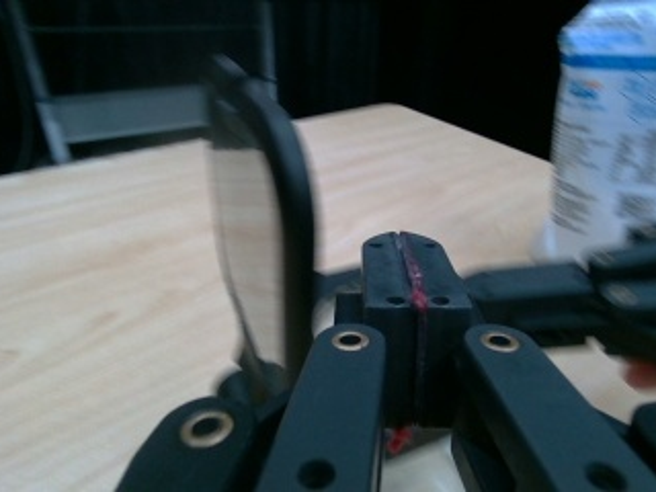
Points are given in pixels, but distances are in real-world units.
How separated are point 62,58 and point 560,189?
66.67 inches

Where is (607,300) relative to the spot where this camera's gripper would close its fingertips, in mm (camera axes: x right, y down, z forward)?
(59, 7, 3)

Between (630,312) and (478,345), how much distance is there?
2.76 inches

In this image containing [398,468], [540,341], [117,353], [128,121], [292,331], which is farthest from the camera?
[128,121]

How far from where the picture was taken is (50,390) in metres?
0.224

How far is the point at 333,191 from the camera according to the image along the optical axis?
1.348 feet

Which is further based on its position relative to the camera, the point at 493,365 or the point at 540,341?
the point at 540,341

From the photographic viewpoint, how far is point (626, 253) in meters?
0.129

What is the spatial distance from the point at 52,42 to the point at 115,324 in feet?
5.193

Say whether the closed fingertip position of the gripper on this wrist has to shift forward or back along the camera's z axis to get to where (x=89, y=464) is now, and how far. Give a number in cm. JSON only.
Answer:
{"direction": "forward", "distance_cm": 8.1}

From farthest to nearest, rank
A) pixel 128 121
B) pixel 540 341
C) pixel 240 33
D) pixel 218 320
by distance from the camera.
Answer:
pixel 240 33 → pixel 128 121 → pixel 218 320 → pixel 540 341

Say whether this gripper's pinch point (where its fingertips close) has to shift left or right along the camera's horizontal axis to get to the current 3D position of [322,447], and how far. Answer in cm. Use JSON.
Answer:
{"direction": "left", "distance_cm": 1.7}

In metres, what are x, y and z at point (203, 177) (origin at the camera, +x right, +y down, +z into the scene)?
(-0.115, -0.064, 0.424)

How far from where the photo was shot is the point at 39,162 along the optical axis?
1555 millimetres

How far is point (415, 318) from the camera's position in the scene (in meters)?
0.079

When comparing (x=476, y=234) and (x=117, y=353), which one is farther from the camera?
(x=476, y=234)

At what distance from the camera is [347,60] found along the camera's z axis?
208.0 centimetres

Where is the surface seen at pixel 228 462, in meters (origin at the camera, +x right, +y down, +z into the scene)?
(-0.011, 0.025, 0.052)

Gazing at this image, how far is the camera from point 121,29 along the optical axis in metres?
1.522

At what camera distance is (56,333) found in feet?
0.841

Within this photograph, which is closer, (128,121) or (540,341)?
(540,341)

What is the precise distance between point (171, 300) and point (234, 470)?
0.805 ft

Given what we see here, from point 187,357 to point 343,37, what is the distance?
2049mm

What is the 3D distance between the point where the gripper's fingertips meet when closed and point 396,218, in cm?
26.7

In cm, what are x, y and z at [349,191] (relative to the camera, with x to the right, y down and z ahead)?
(2.1, -5.0, 41.2)

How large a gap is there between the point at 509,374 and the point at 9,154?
191.0cm

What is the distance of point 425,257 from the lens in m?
0.098
